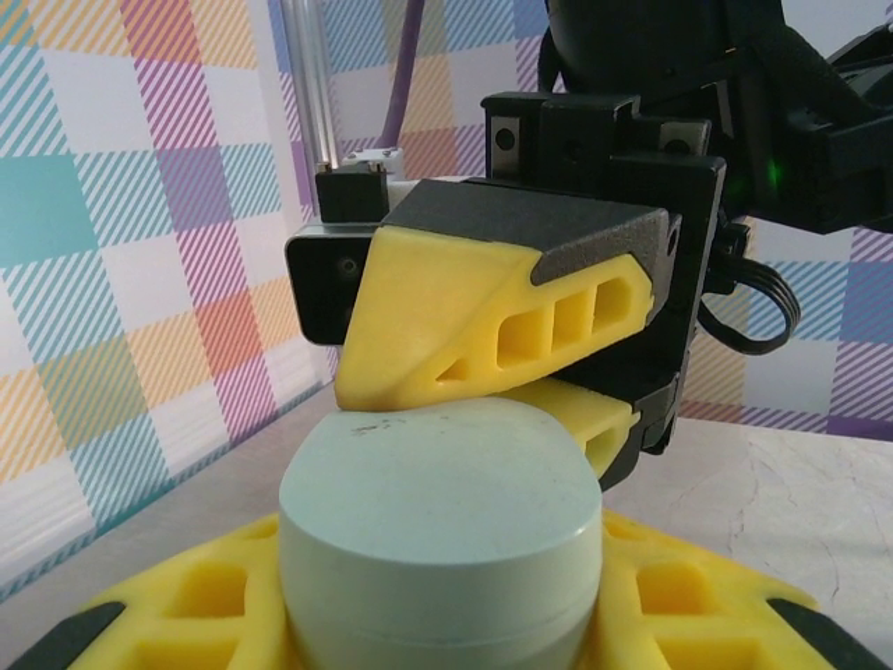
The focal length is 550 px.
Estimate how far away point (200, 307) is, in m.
0.64
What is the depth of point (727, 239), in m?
0.17
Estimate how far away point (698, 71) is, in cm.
17.5
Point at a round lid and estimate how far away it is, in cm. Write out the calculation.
Location: (444, 522)
Edge pixels: (281, 520), (600, 520)
Size in the image = 600 − 281 = 319 px
Physical size ≈ 3.5 cm
Depth = focal length × physical size ÷ size in the image = 550 × 3.5 ÷ 319 = 6.0 cm
